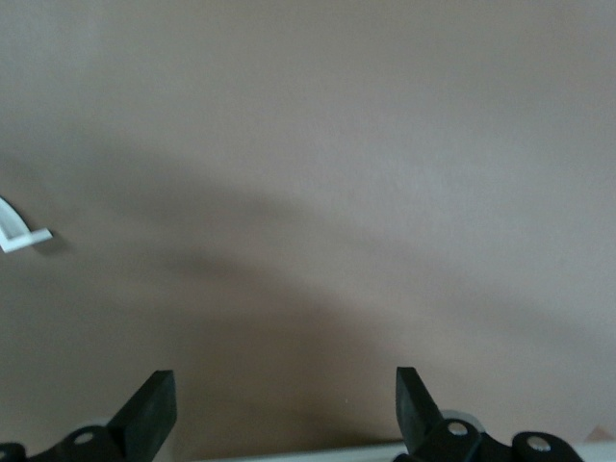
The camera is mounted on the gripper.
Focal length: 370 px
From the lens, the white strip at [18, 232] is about 31 centimeters away.
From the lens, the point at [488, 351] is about 36 centimeters away.
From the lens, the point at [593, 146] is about 34 centimeters away.
